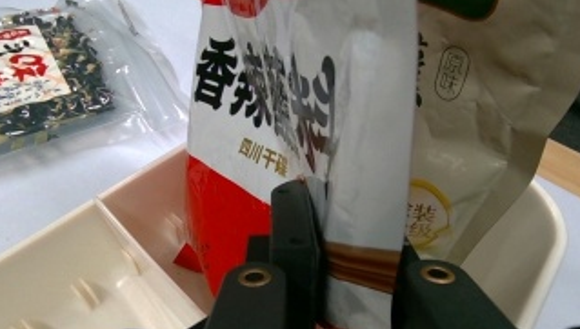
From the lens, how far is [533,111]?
0.11 metres

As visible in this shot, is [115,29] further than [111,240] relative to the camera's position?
Yes

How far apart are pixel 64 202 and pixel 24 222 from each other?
2.1 centimetres

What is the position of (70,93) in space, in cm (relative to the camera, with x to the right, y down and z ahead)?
(-14.4, -4.6, 25.9)

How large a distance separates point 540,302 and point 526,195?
0.139ft

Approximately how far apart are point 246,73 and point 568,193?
0.25m

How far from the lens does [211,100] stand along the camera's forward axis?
13.5cm

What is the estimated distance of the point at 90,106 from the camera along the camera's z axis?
253 millimetres

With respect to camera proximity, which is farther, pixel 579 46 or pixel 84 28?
pixel 84 28

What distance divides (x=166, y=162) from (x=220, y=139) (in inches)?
2.00

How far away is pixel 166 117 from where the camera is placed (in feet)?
0.89

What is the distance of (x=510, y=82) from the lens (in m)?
0.11

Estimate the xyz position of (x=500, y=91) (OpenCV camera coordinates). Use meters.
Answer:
(0.058, -0.020, 0.110)

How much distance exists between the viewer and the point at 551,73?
100 millimetres

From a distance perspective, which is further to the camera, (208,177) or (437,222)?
(208,177)

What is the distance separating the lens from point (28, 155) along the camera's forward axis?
23.8 centimetres

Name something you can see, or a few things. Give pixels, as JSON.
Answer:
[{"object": "bag", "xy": [311, 122]}]

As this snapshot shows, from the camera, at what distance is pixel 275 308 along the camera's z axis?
0.06 metres
